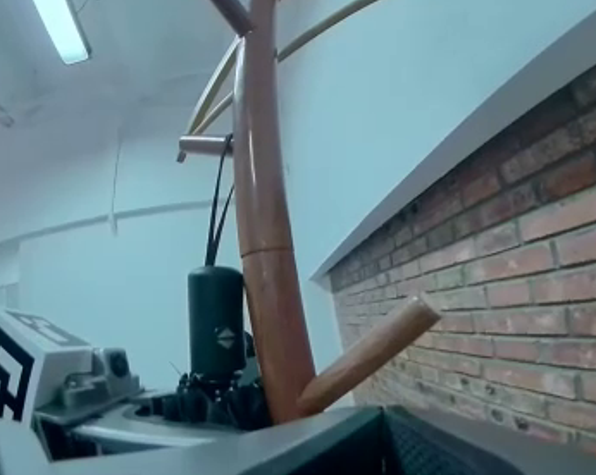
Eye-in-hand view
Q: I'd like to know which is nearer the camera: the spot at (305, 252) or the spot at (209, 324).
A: The spot at (209, 324)
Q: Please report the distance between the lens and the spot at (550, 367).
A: 27.4 centimetres
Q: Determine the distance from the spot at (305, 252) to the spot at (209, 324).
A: 169.1 centimetres
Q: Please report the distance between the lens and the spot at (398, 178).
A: 53.9 centimetres
